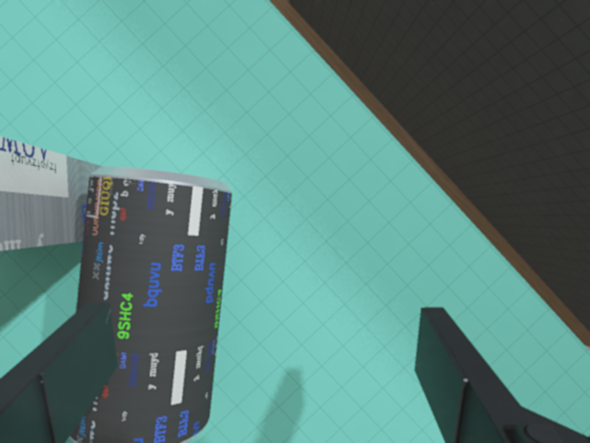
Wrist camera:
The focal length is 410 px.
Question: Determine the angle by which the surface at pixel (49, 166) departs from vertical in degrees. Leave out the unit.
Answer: 0

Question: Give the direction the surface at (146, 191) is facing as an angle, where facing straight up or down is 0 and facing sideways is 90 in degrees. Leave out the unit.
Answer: 4

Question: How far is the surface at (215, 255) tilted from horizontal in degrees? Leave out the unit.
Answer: 66

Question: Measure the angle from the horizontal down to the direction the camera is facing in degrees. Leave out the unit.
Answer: 88

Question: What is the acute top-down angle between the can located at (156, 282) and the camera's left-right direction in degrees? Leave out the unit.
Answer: 84

